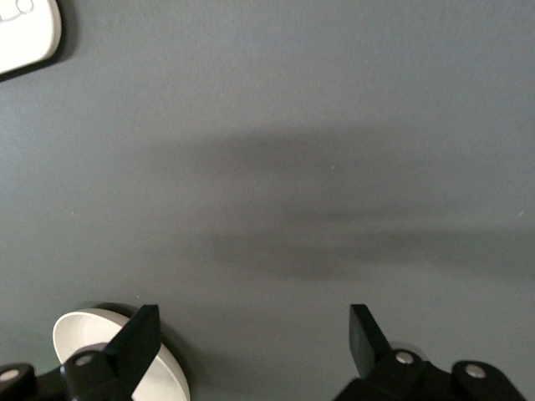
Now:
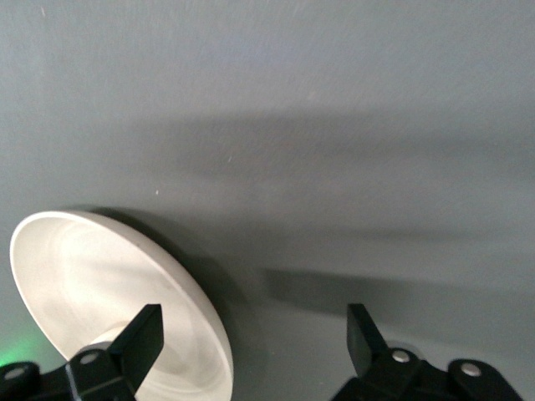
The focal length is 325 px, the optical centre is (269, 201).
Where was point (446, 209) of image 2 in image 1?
[265, 308]
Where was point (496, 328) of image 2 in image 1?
[305, 362]
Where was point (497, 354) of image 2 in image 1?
[310, 375]
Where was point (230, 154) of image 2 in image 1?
[169, 281]
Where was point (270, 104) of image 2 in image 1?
[182, 262]
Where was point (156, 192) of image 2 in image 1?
[136, 296]
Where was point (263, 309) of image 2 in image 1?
[201, 357]
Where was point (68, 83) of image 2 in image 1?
[84, 244]
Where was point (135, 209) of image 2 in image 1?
[125, 304]
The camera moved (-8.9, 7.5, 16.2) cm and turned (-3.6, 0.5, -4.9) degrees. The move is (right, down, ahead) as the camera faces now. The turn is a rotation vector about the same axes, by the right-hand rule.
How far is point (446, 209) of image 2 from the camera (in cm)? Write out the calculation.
In image 1: (265, 308)
Lens distortion: small
With the camera's turn undone = (265, 308) rotated by (3.6, -0.5, 4.9) degrees = (254, 285)
Disparity in x = 254 - 446 = -192 px
Pixels from centre = 254 - 269 = -15 px
Depth = (focal length · move right - pixels from centre · move ahead) / disparity = (325 · (-8.9) - (-15) · 16.2) / (-192) = (-2892.5 - (-243)) / (-192) = -2649.5 / (-192) = 13.8 cm
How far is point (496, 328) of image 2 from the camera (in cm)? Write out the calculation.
In image 1: (305, 362)
Lens distortion: small
With the camera's turn undone = (305, 362) rotated by (3.6, -0.5, 4.9) degrees = (289, 339)
Disparity in x = 289 - 496 = -207 px
Pixels from centre = 289 - 269 = 20 px
Depth = (focal length · move right - pixels from centre · move ahead) / disparity = (325 · (-8.9) - 20 · 16.2) / (-207) = (-2892.5 - 324) / (-207) = -3216.5 / (-207) = 15.5 cm
